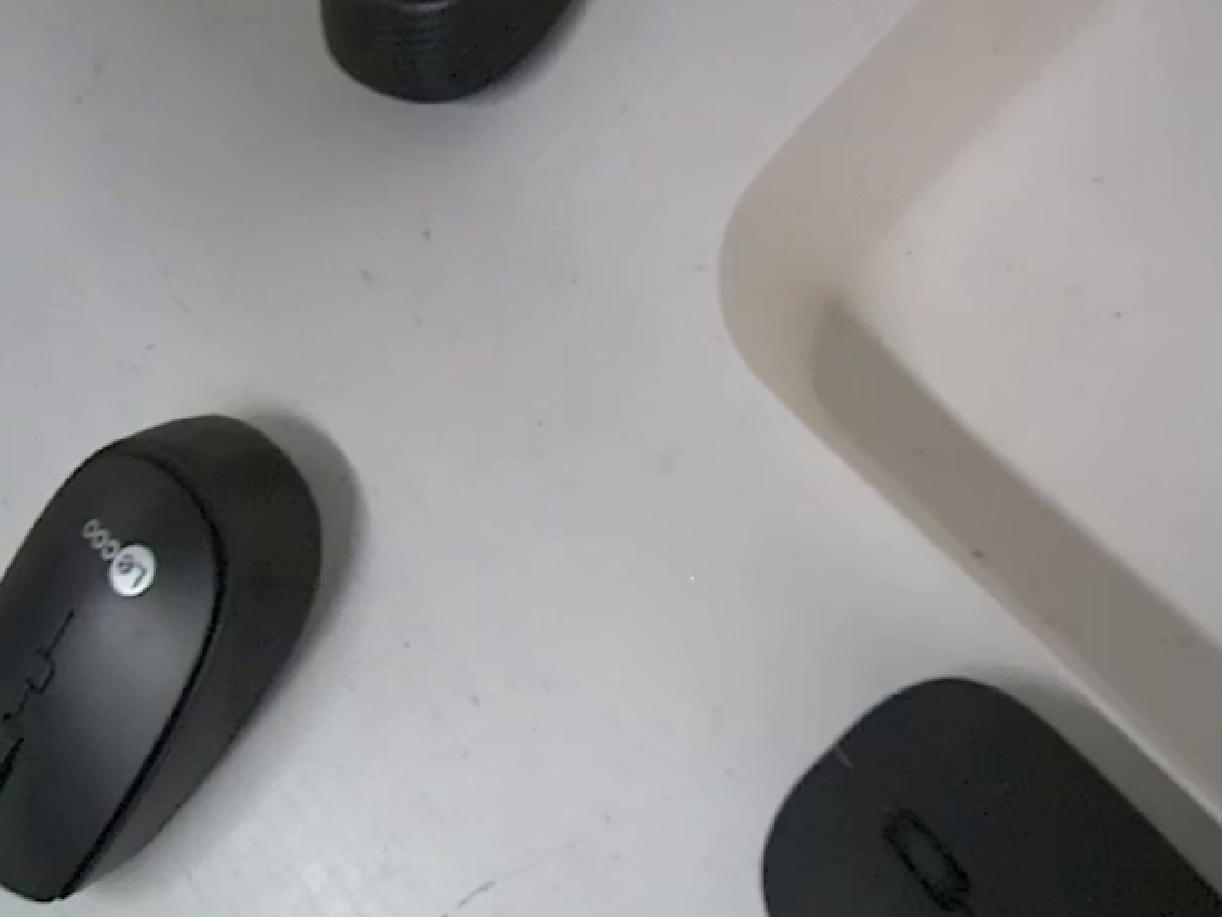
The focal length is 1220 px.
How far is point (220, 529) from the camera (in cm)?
23.5
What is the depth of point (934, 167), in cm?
24.2
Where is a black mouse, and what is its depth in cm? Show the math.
Pixel: (142, 621)
Endpoints: (2, 580), (239, 724)
Size in pixels = √((239 - 2)² + (724 - 580)²) = 277 px
Actual size ≈ 5.7 cm
Distance = focal length × actual size / size in pixels = 1220 × 5.7 / 277 = 25.1 cm
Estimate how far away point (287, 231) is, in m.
0.29
